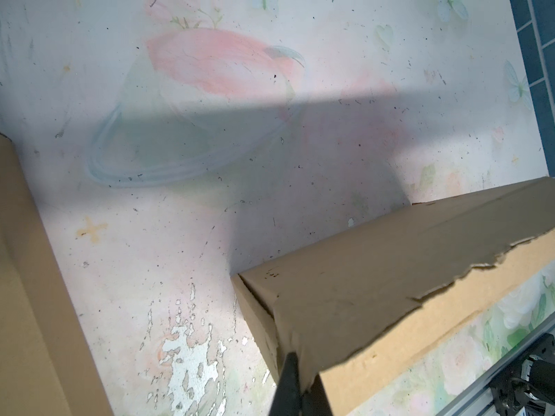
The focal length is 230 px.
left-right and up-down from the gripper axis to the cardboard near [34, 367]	left by 0.182 m; down by 0.066 m
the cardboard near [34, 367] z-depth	0.162 m
